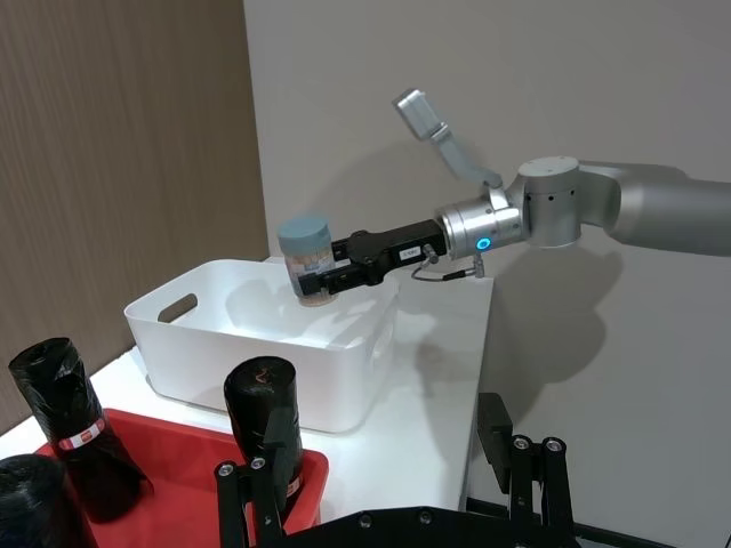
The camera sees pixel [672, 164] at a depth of 72.2 centimeters.
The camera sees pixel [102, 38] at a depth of 55.7 centimeters.
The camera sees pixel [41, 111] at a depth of 49.6 centimeters.
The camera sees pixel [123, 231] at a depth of 62.0 centimeters.
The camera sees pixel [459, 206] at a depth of 45.2 centimeters.
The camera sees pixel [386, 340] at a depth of 55.7 centimeters.
